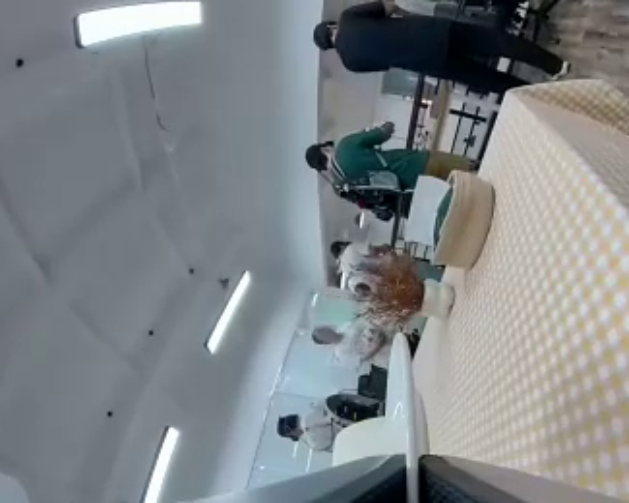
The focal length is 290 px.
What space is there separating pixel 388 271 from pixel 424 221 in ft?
0.528

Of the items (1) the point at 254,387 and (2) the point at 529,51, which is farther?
(1) the point at 254,387

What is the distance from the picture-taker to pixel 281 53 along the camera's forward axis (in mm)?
3333

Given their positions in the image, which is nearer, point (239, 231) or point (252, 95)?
point (252, 95)

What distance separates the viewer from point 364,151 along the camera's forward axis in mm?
1961

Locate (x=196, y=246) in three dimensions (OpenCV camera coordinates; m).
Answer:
(-1.659, -0.093, 4.314)

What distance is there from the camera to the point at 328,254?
5086 millimetres

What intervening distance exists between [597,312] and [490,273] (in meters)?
0.295

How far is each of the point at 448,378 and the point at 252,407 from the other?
381.5 centimetres

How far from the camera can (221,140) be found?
13.780 feet

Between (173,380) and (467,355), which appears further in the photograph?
(173,380)

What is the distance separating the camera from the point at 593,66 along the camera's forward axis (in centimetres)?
109.1

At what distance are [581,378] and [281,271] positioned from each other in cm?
538.7

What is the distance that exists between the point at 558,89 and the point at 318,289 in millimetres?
4985

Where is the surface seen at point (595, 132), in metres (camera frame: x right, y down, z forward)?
(0.417, -0.219, 0.319)

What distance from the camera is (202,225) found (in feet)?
14.324

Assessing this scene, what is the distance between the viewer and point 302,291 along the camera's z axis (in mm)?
5343

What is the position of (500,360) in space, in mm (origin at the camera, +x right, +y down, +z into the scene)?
(246, 146, 322)

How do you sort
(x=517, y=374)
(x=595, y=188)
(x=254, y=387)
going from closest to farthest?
(x=595, y=188) < (x=517, y=374) < (x=254, y=387)

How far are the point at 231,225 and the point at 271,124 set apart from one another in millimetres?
1789

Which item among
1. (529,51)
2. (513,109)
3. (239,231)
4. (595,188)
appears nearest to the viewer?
(595,188)

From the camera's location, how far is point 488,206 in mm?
481

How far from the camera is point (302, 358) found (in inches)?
168.05
